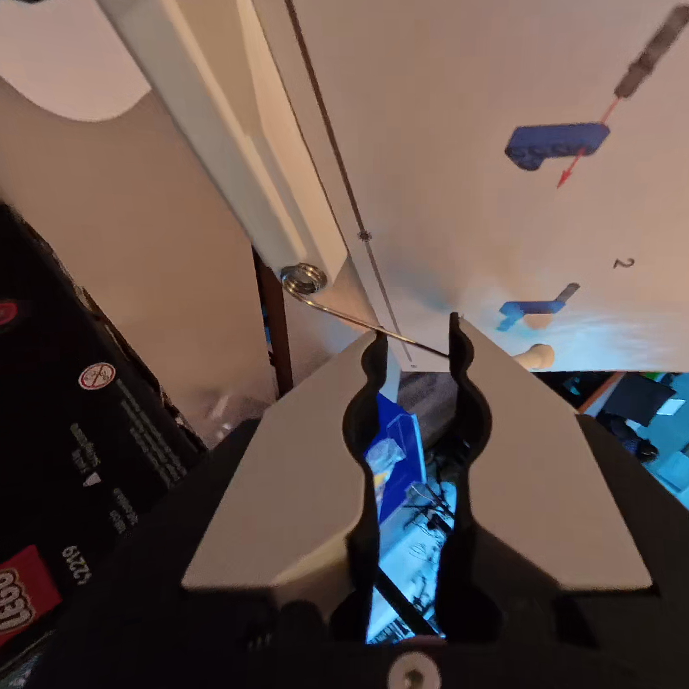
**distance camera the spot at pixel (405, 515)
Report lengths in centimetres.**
366 cm

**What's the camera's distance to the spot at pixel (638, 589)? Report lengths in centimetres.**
5 cm

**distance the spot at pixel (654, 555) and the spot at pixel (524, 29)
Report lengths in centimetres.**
8 cm

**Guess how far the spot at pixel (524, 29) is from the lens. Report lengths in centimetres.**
7 cm

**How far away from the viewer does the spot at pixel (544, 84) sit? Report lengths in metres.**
0.08 m

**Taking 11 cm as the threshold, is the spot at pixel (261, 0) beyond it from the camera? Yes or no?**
No

